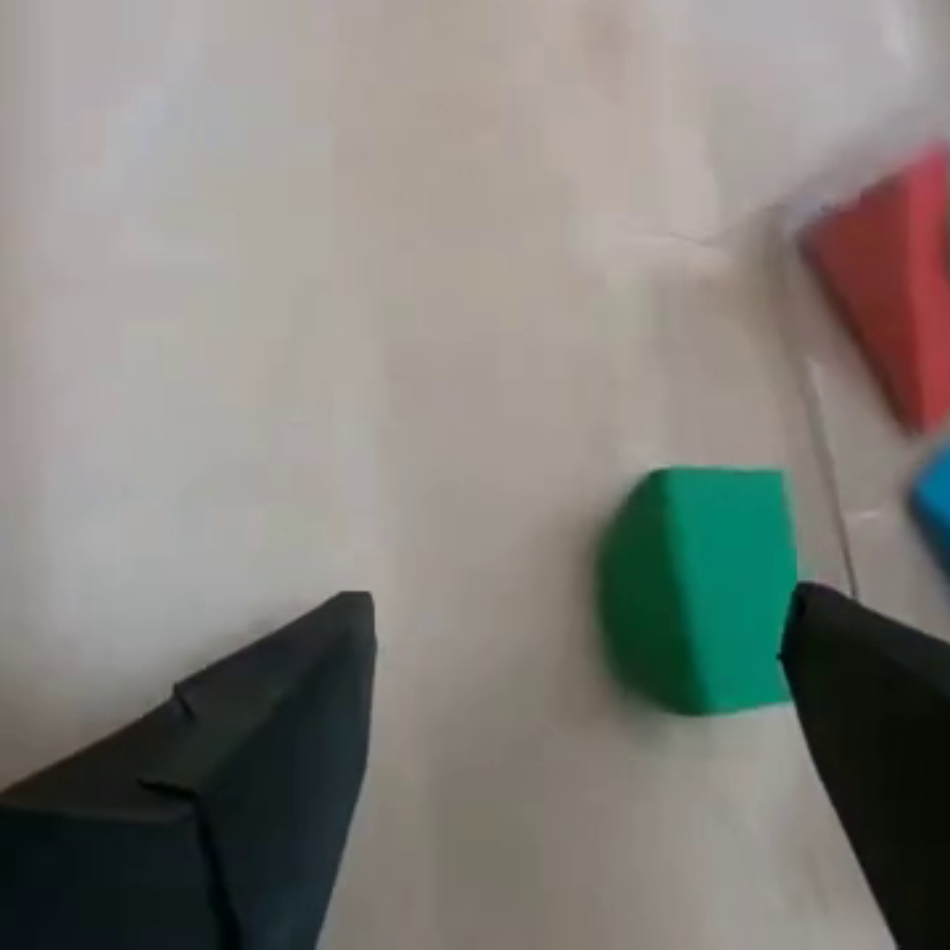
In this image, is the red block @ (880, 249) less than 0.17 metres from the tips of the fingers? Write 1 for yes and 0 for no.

1

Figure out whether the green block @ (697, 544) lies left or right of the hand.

right

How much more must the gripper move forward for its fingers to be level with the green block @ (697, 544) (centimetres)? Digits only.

2.9

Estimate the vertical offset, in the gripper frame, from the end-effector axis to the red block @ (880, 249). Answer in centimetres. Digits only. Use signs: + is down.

-3.7

